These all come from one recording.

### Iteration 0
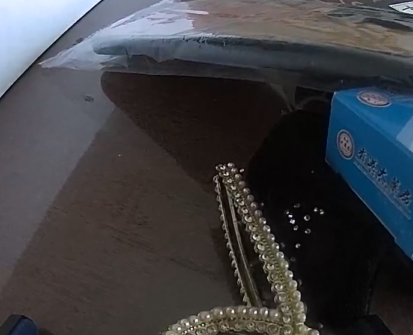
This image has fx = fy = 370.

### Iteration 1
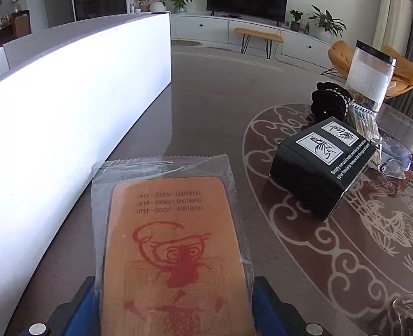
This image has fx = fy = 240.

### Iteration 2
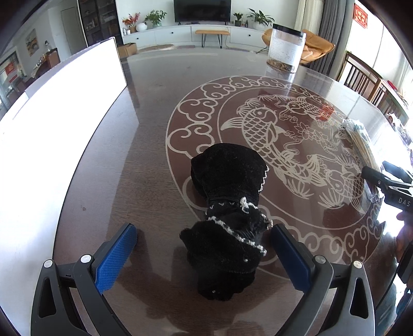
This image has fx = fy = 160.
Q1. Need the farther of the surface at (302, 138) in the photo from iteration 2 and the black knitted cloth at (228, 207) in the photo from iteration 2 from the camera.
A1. the surface at (302, 138) in the photo from iteration 2

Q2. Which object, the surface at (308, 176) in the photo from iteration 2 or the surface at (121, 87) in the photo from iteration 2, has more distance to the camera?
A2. the surface at (121, 87) in the photo from iteration 2

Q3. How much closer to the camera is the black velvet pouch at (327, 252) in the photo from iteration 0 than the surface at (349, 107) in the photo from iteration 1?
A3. 7.1 inches

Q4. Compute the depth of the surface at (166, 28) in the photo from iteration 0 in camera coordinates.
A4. 5.7 inches

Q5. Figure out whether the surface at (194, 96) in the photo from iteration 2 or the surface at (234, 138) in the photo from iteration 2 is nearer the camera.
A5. the surface at (234, 138) in the photo from iteration 2

